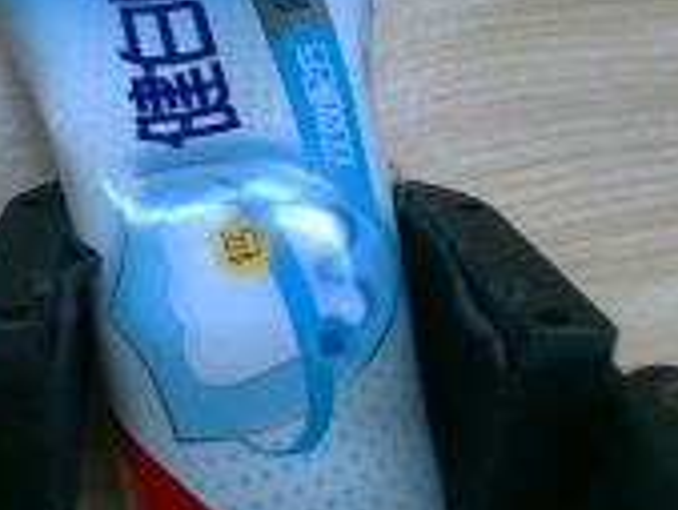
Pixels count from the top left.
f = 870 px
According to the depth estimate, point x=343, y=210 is 8.5 centimetres from the camera.
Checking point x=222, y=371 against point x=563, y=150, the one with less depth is point x=222, y=371.
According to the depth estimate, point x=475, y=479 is 8.2 centimetres from the camera.
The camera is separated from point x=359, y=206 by 8.6 centimetres.
